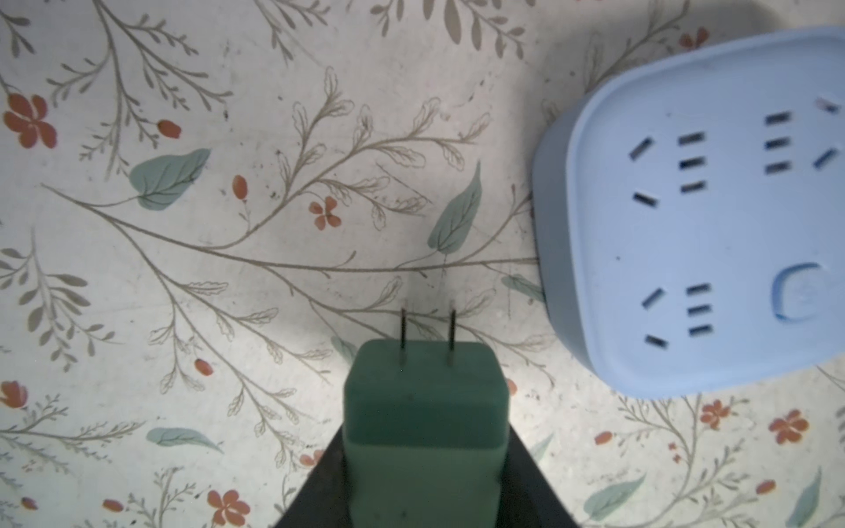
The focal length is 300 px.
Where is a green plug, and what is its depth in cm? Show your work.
Position in the image: (427, 427)
Endpoints: (344, 419), (507, 419)
Span in the image = 507 - 344 = 163 px
Real span ≈ 3.8 cm
Depth = focal length · real span / span in the image = 300 · 3.8 / 163 = 7.0 cm
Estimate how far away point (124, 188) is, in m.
0.112
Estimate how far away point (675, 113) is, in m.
0.088
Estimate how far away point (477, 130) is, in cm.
11.2
